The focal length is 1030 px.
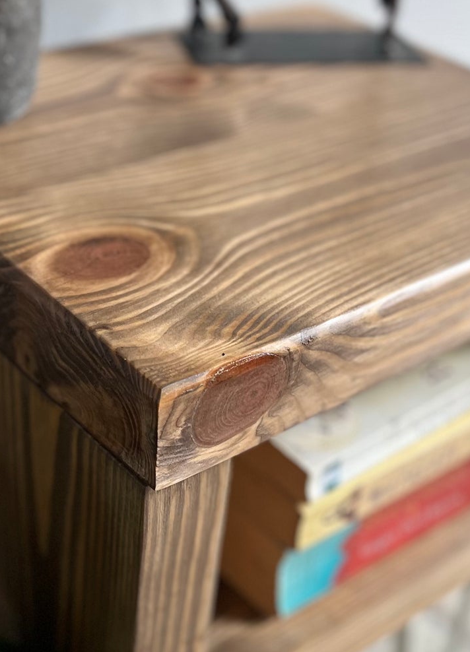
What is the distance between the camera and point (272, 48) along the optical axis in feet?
2.44

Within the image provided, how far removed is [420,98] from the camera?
690 mm

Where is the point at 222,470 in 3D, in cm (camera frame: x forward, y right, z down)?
(46, -1, 7)

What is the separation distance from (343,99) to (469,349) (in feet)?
0.61

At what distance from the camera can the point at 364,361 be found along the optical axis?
0.48 meters

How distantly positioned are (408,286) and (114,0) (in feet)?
1.41

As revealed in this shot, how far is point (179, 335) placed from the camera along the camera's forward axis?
0.43 metres

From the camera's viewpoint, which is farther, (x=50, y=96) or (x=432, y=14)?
(x=432, y=14)

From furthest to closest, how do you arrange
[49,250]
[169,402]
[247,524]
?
[247,524], [49,250], [169,402]

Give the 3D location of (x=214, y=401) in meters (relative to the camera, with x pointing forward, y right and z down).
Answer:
(0.42, -0.01, 0.03)

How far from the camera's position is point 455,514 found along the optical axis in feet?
2.44

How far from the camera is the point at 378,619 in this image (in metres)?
0.66

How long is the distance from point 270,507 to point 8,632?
186 mm

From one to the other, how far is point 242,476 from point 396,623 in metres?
0.16

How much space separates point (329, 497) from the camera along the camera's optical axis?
59 centimetres

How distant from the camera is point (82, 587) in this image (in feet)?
1.71

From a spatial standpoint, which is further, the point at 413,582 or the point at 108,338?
the point at 413,582

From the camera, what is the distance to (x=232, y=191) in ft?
1.80

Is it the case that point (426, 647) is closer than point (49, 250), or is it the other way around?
point (49, 250)

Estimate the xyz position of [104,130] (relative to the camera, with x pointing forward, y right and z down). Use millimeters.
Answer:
(600, -74, -111)

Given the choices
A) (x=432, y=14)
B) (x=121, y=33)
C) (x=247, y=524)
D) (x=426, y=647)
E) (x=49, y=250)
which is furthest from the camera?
(x=426, y=647)

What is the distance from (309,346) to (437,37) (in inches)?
30.1
